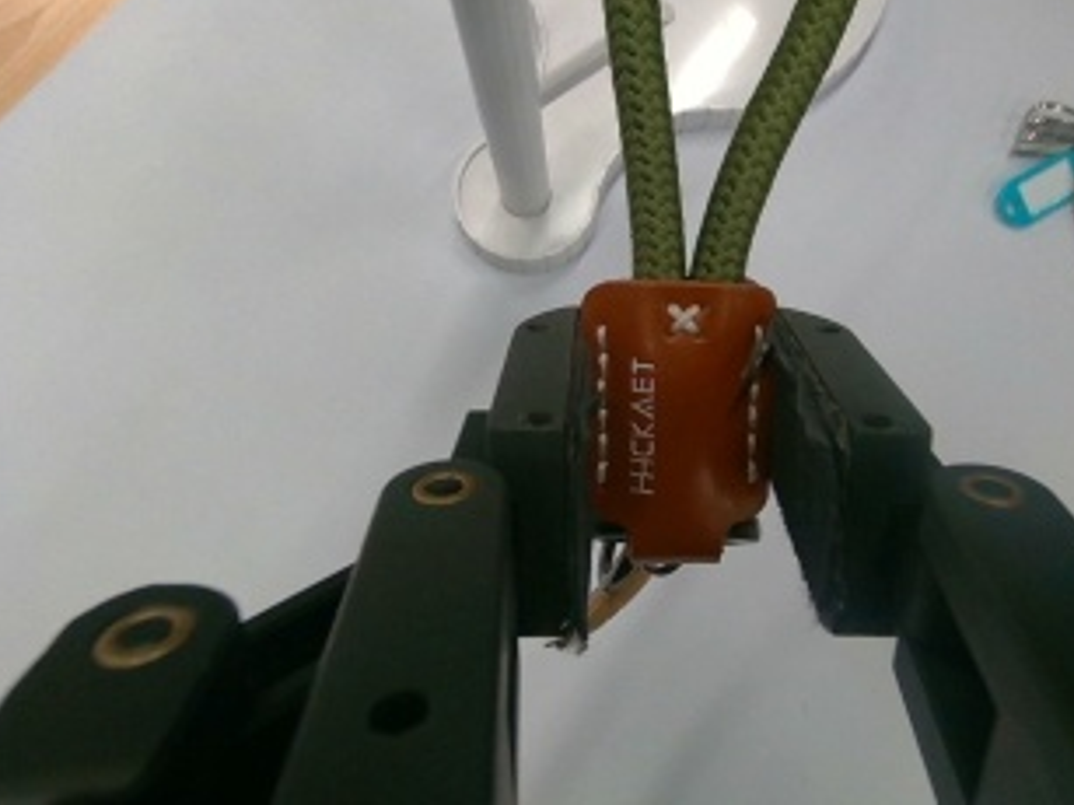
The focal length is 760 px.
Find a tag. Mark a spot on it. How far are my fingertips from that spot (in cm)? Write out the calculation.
Where the fingertips would meet: at (663, 352), depth ≈ 10.8 cm
Tag: at (673, 334), depth ≈ 9.0 cm
Forward = object depth - fingertip depth = 9.0 - 10.8 = -1.8 cm
Right of the fingertips ≈ 0.0 cm
Down from the fingertips ≈ -0.1 cm
Straight-line distance = sqrt(forward^2 + right^2 + down^2) = sqrt((-1.8)^2 + 0.0^2 + (-0.1)^2) = 1.8 cm
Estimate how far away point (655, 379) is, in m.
0.091
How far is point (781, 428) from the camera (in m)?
0.093
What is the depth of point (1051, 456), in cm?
31.6
